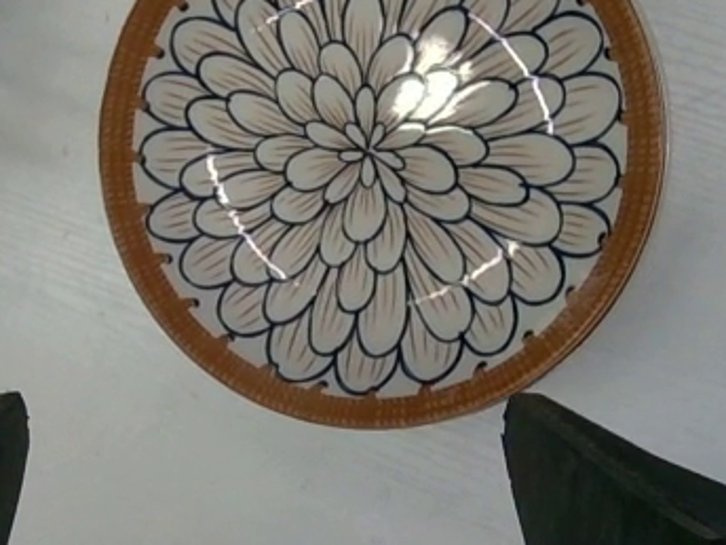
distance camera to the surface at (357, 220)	33.2 centimetres
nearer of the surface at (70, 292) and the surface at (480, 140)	The surface at (480, 140)
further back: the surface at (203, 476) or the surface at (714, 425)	The surface at (203, 476)
